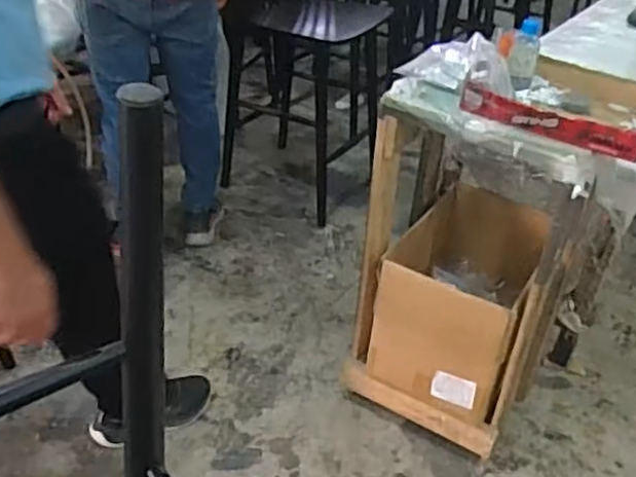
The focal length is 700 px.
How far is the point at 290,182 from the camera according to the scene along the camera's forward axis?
9.161 feet

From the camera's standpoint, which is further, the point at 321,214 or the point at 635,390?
the point at 321,214

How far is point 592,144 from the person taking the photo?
119.3 centimetres

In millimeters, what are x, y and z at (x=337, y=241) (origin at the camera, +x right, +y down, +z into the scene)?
(68, 9, 2434)

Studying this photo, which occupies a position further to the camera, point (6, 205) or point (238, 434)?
point (238, 434)

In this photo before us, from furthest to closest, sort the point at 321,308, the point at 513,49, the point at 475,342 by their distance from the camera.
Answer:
the point at 321,308 → the point at 475,342 → the point at 513,49

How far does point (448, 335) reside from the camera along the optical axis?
1.57 metres

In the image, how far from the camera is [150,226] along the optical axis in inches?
21.72

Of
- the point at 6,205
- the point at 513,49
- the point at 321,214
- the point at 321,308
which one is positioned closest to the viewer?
the point at 6,205

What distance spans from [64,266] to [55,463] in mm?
606

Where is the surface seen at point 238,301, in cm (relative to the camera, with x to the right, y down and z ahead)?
(-24.3, 19.5, 218.4)

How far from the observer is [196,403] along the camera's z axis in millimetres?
1855

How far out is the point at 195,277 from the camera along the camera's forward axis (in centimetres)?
226.5

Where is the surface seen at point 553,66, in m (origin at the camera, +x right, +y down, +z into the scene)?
(0.478, -0.350, 1.404)

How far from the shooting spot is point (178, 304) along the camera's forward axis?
7.023 ft

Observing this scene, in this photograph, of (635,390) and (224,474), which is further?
(635,390)

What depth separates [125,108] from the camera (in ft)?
1.62

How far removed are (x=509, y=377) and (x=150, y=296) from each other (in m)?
1.16

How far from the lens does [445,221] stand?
1965 mm

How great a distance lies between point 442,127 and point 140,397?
874mm

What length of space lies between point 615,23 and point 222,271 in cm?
157.0

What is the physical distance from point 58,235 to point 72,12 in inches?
46.01

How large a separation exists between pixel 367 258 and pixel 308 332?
1.728 feet
